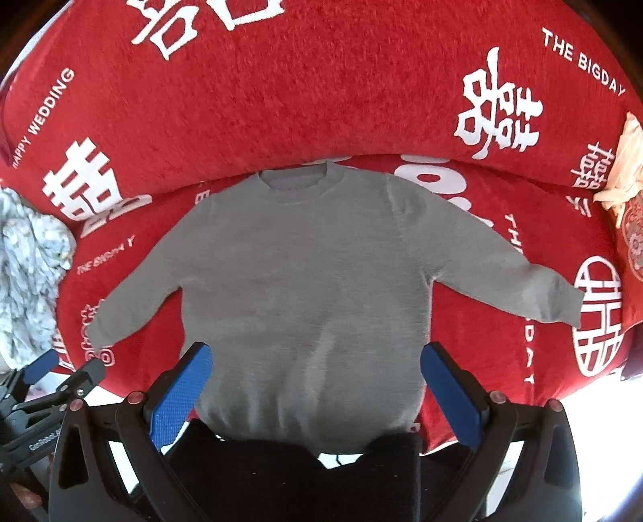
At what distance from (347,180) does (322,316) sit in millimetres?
232

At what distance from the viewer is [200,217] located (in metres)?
0.430

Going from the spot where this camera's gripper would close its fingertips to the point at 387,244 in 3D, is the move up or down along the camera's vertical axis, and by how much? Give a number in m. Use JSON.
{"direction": "up", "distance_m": 0.074}

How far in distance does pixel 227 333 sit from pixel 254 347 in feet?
0.167

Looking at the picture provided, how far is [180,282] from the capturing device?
0.404 metres

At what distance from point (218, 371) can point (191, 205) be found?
1.082 ft

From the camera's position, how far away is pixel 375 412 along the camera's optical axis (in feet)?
1.040

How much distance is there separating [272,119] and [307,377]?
1.225ft

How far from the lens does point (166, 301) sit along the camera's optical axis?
0.412 metres

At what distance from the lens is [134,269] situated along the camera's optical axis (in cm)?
44.2

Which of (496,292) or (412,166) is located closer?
(496,292)

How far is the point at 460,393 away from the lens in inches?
2.93

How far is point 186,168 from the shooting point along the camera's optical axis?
376mm

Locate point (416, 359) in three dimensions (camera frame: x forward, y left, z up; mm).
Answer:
(318, -139, -128)

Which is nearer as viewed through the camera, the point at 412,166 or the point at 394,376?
the point at 394,376

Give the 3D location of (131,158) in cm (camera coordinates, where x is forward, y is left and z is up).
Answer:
(33.4, 35.0, 20.9)

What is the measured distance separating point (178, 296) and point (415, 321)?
0.405 m

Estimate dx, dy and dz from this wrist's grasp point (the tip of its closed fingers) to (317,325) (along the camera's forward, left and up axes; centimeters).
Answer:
(21.9, 0.2, -4.4)

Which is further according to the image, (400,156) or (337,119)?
(400,156)

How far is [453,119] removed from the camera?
28.3 centimetres

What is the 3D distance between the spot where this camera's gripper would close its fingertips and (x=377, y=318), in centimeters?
22.8

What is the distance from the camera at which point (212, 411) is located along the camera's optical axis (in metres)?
0.342

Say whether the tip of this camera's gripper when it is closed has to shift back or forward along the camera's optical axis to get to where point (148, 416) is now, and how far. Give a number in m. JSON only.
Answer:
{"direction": "back", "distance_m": 0.070}

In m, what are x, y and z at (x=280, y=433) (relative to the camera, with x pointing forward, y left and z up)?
(0.327, 0.060, -0.260)

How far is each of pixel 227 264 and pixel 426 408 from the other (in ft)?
1.293
